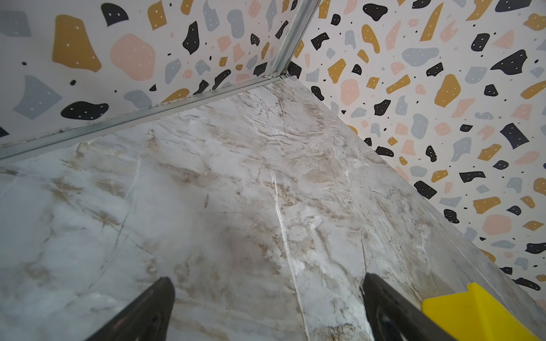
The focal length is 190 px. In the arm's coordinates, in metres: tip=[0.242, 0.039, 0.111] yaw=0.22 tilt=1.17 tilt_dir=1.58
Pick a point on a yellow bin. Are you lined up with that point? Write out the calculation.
Yellow bin: pixel (471, 315)
Going straight down, the gripper lands at: (213, 312)
Offset right in the image ≈ 0.303 m
Offset up in the image ≈ 0.001 m
Image right, in the arm's axes = (cos(yaw), sin(yaw)) = (cos(0.22), sin(0.22)) = (0.976, 0.218)
Image up, in the arm's axes = (-sin(yaw), cos(yaw)) = (-0.218, 0.976)
Move = offset right × image right + offset up × image up = 0.303 × (0.976, 0.218) + 0.001 × (-0.218, 0.976) = (0.296, 0.067) m
New position = tip + move = (0.242, 0.039) + (0.296, 0.067) = (0.538, 0.106) m
Distance to move = √(0.296² + 0.067²) = 0.303 m
Lined up (within 0.02 m)? 0.303 ≥ 0.02, so no
